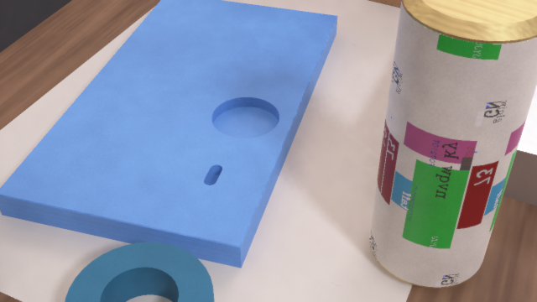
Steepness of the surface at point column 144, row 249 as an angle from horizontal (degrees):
0
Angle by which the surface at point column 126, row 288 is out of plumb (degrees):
0
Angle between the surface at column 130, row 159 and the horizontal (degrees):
0
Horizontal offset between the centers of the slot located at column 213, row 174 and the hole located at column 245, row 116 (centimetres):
5.0
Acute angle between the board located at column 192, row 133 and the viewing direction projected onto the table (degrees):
16
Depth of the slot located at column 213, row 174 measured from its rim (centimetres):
0.7
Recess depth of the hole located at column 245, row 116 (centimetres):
0.7
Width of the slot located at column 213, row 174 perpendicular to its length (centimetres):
0.6
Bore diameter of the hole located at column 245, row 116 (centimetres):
3.8
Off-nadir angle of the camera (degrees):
50
